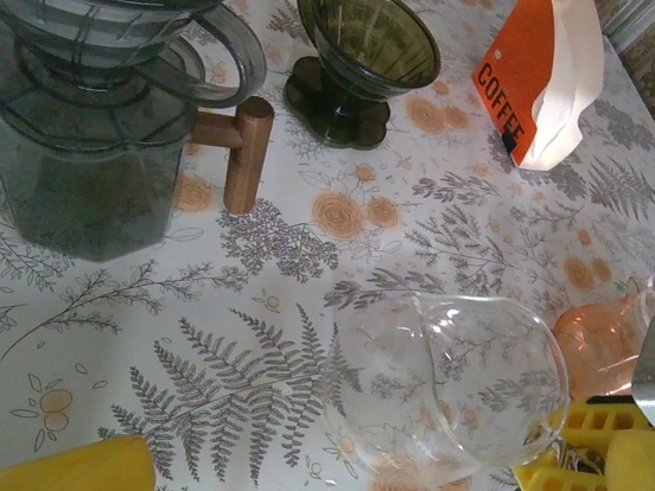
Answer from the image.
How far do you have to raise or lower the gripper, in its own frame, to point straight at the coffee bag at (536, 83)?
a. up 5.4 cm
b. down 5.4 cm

a

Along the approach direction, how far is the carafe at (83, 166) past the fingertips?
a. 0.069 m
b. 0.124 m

b

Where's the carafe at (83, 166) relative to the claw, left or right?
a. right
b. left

b

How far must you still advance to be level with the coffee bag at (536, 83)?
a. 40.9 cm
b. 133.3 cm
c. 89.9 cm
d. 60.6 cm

a

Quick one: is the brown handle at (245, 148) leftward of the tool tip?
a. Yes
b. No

a

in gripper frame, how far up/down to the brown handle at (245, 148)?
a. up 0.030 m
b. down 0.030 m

a

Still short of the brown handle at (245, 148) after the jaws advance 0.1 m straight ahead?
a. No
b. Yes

b

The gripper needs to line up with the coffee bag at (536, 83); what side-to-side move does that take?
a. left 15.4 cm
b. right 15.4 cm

b

